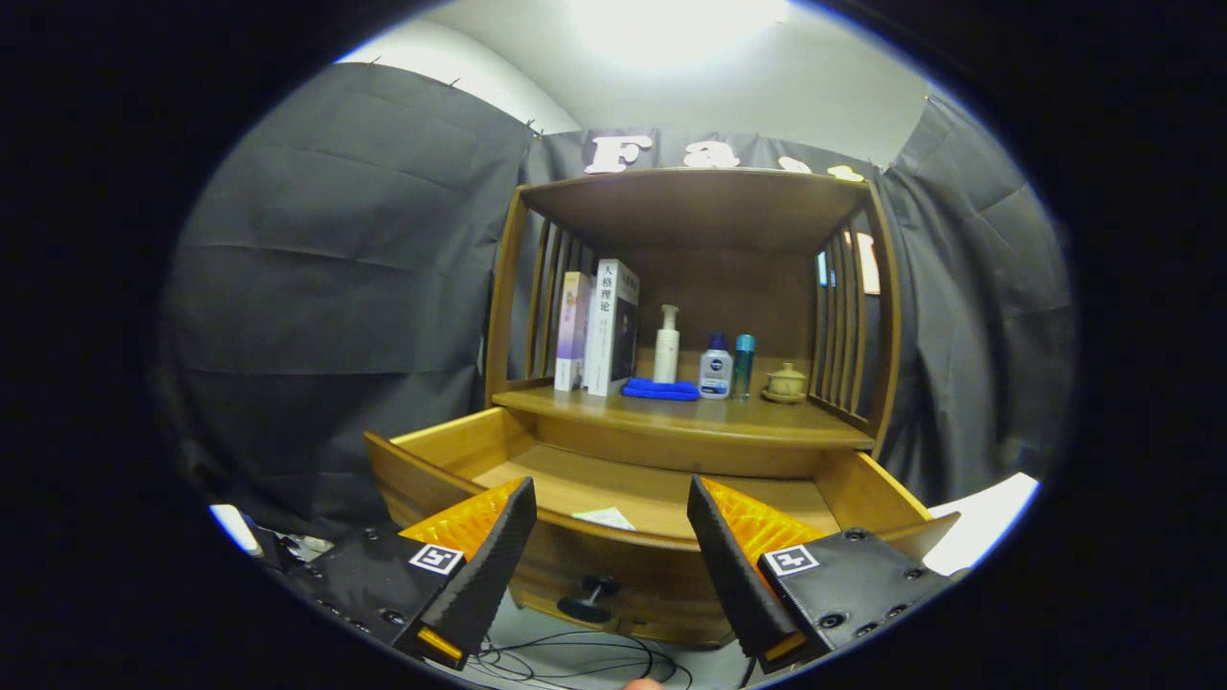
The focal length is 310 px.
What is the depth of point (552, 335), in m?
0.586
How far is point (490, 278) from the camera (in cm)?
99.0
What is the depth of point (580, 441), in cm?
50.1
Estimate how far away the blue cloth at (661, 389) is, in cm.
54.0
